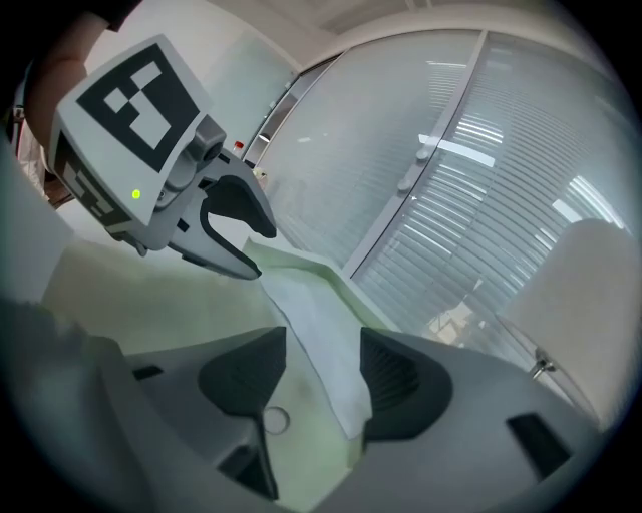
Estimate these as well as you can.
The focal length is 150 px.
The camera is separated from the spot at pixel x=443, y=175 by 264 mm.
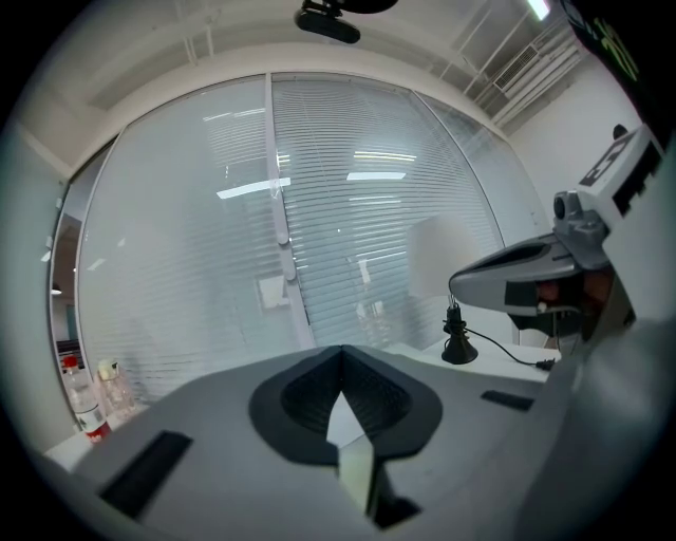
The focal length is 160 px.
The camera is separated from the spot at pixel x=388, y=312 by 435 mm.
